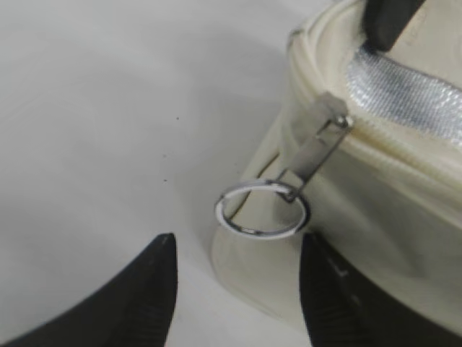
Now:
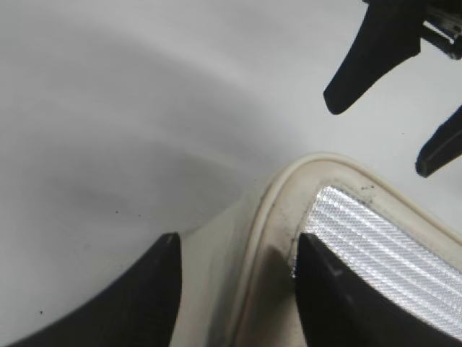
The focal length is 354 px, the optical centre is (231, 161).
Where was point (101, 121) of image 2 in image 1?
[240, 26]
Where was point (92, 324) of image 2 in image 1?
on the gripper
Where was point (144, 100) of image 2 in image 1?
[273, 24]
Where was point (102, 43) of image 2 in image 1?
out of view
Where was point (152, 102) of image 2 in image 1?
[278, 27]
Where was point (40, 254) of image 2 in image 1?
[189, 82]
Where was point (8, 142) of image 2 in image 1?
[176, 19]
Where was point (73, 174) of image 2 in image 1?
[218, 47]
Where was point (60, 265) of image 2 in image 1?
[203, 92]
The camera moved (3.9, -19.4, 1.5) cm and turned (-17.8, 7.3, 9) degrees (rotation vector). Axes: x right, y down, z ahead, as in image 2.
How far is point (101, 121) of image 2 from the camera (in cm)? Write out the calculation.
In image 1: (240, 26)
Lens distortion: small
With the camera's turn undone = (240, 26) rotated by (17.8, -7.3, -9) degrees = (156, -120)
Disparity in y = -120 - 121 = -241 px
Pixels from centre = -120 - 161 = -281 px
Depth = (focal length · move down - pixels from centre · move ahead) / disparity = (354 · (-19.4) - (-281) · 1.5) / (-241) = (-6867.6 - (-421.5)) / (-241) = -6446.1 / (-241) = 26.7 cm
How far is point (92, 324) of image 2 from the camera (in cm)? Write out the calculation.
In image 1: it moves with the camera, so can't triangulate
Depth by eye ≈ 6.8 cm
